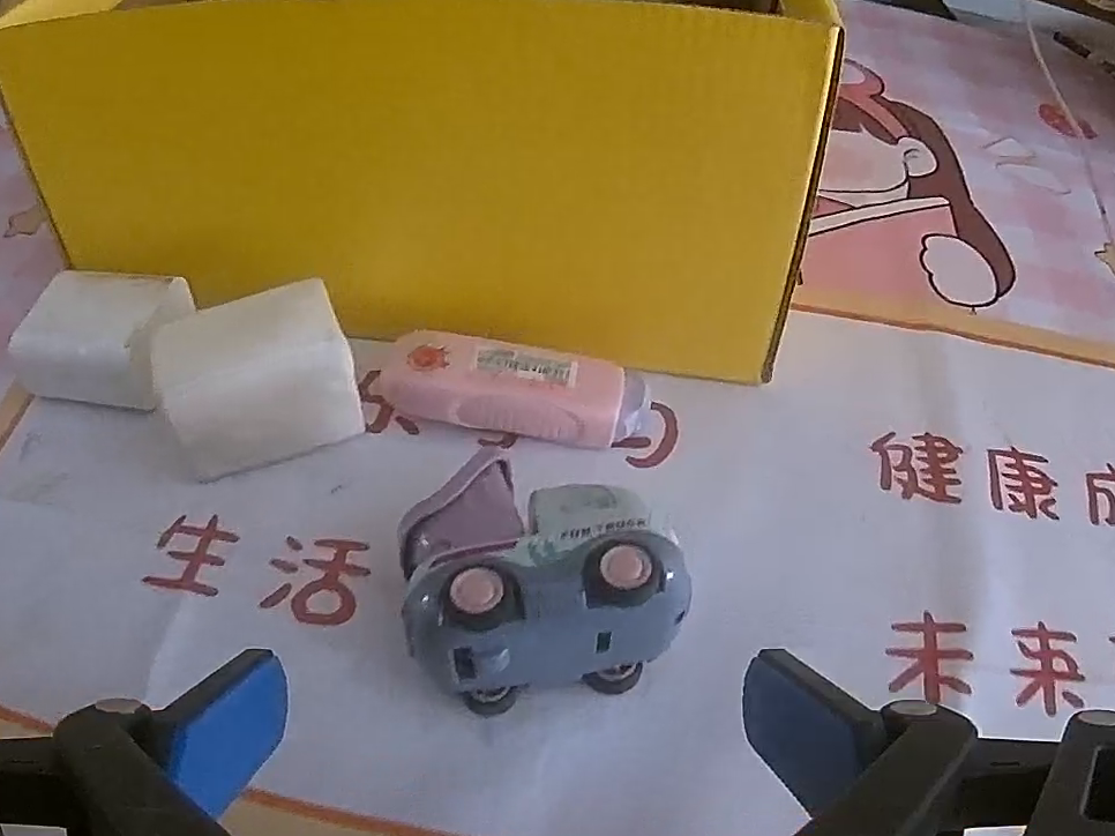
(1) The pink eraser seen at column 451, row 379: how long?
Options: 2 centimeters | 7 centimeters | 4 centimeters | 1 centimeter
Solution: 7 centimeters
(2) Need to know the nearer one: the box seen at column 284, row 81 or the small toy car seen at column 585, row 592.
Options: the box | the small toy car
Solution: the small toy car
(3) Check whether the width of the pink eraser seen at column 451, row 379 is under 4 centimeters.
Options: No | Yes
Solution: Yes
